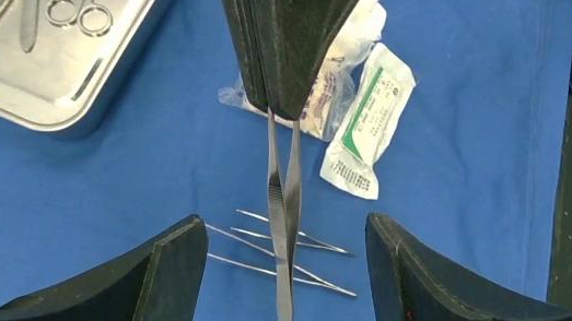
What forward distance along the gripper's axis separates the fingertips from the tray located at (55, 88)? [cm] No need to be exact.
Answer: 19 centimeters.
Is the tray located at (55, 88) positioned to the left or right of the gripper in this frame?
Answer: Left.
